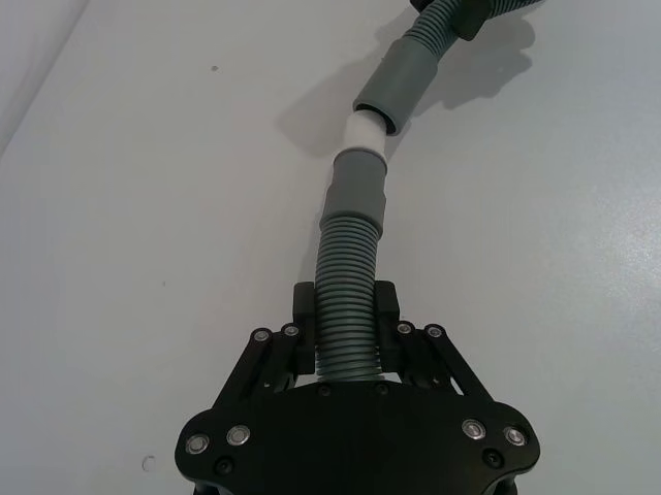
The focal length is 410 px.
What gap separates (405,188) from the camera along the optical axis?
19.4 cm

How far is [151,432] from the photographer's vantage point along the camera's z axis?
0.155 metres

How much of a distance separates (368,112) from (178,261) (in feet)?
0.360

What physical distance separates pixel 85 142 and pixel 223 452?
22.0 centimetres

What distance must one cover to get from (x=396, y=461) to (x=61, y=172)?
23.4cm

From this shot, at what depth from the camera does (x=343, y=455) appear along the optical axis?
0.078 meters

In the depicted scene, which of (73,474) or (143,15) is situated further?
(143,15)

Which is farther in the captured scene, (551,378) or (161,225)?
(161,225)

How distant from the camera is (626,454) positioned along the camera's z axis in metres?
0.136

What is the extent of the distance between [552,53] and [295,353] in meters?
0.216

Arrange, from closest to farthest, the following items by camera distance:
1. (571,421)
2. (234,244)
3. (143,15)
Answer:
1. (571,421)
2. (234,244)
3. (143,15)

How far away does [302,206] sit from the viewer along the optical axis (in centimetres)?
19.6

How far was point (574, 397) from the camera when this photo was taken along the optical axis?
0.145 metres

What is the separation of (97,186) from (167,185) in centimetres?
4.1

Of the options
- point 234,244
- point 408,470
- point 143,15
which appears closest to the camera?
point 408,470

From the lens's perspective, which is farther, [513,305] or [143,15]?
[143,15]

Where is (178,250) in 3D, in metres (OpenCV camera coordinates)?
(-0.071, 0.000, 0.191)

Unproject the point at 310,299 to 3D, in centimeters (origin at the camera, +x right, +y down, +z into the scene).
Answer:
(-0.6, 1.7, 13.8)

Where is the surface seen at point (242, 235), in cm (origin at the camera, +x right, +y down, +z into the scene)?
(-4.1, -0.6, 19.1)

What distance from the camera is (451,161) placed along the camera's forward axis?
0.650 ft

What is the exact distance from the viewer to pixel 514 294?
0.165 metres

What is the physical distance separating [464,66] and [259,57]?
12.1 centimetres

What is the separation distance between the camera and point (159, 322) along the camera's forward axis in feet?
0.576
